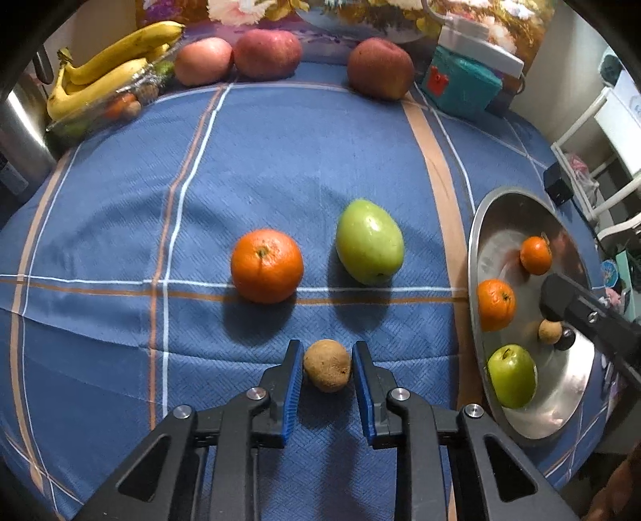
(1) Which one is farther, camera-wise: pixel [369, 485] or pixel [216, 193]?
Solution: pixel [216, 193]
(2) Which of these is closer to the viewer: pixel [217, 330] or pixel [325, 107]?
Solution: pixel [217, 330]
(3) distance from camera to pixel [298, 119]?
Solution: 182 mm
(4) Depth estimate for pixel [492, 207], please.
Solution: 157 mm
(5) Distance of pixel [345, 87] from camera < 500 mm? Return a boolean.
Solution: true
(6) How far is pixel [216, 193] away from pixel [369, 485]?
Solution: 221 mm
